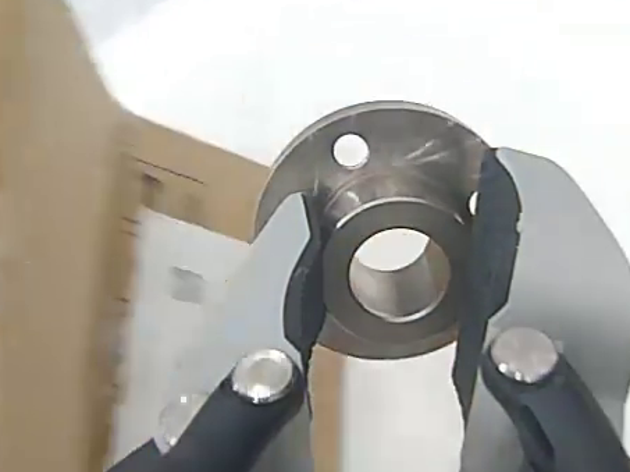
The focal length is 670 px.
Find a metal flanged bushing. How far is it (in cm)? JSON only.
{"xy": [378, 166], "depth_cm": 13.1}
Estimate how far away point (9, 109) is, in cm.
19.1
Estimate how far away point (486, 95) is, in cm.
38.9
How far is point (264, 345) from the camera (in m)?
0.093
